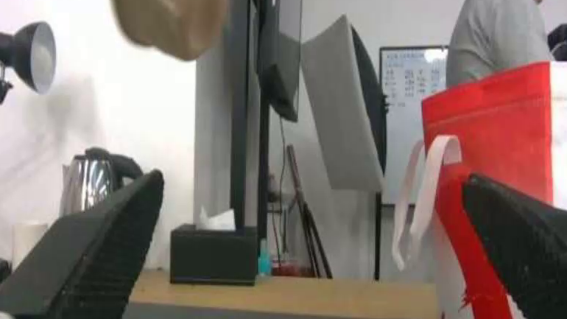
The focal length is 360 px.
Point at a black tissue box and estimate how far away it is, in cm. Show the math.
Location: (206, 256)
Opposite edges: (171, 253), (257, 256)
Size in pixels = sqrt((257 - 171)^2 + (256 - 253)^2) = 86 px
Actual size: about 20.2 cm
Distance from the camera = focal length * actual size / size in pixels = 360 * 20.2 / 86 = 84.6 cm
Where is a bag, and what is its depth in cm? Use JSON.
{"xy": [545, 129], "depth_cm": 31.8}
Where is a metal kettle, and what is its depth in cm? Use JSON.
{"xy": [96, 173], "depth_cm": 85.6}
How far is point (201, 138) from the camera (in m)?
0.997
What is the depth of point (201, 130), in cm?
99.5
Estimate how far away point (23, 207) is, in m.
1.003
